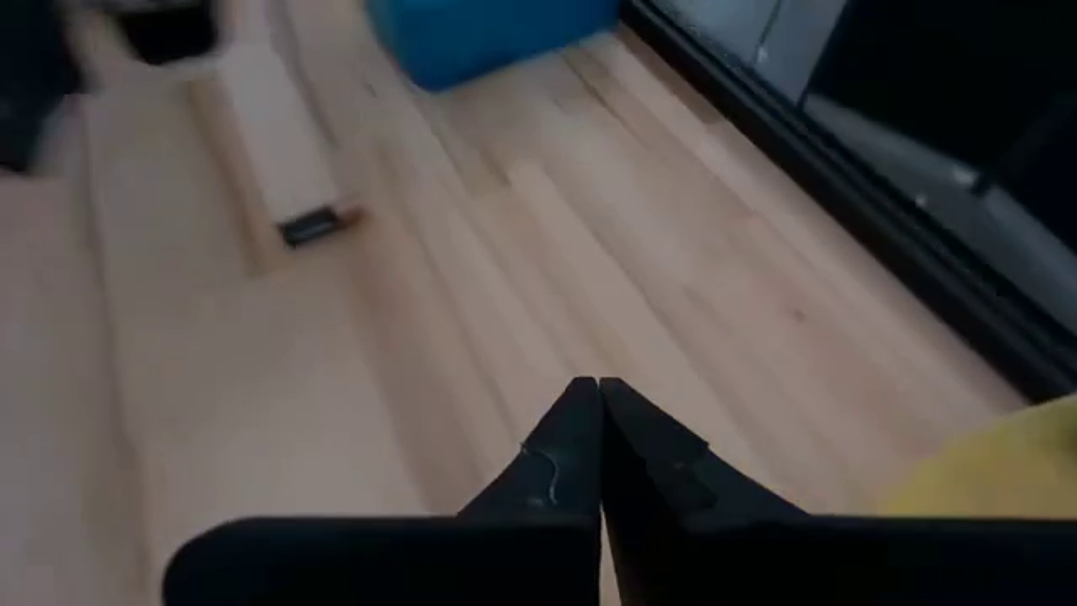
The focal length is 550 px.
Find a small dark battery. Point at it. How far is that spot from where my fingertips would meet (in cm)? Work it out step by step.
Where the fingertips would meet: pixel (596, 399), depth ~ 10.9 cm
Small dark battery: pixel (310, 226), depth ~ 30.9 cm
Ahead = object depth - fingertip depth = 30.9 - 10.9 = 20.0 cm
Right of the fingertips ~ -14.3 cm
Down from the fingertips ~ -6.4 cm
Total distance = sqrt(ahead**2 + right**2 + down**2) = sqrt(20.0**2 + (-14.3)**2 + (-6.4)**2) = 25.4 cm
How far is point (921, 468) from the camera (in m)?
0.239
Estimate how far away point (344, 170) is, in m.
0.346
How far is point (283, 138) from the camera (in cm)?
36.1
